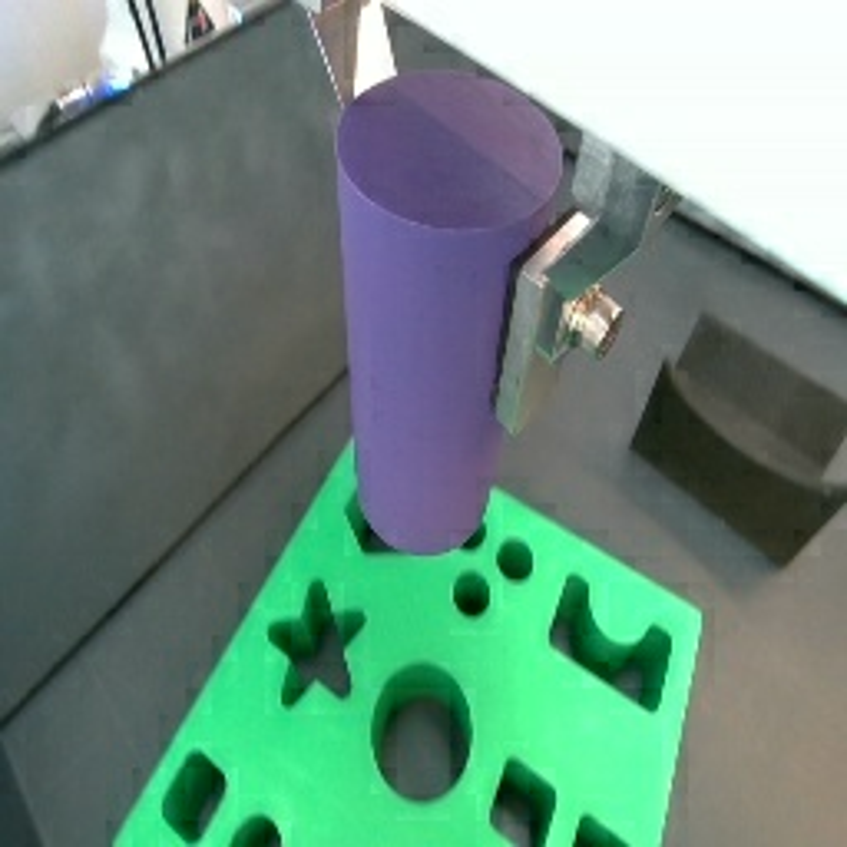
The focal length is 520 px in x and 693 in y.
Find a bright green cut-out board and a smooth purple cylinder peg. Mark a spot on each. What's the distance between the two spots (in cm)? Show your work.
Bright green cut-out board: pixel (349, 713), depth: about 27.4 cm
Smooth purple cylinder peg: pixel (438, 315), depth: about 13.1 cm
Difference in the image plane: about 14.1 cm
Depth difference = 27.4 - 13.1 = 14.3 cm
Total distance = sqrt(difference in the image plane^2 + depth difference^2) = sqrt(14.1^2 + 14.3^2) = 20.1 cm
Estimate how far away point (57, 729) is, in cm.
32.2
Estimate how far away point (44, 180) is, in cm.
32.7
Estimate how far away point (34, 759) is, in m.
0.315
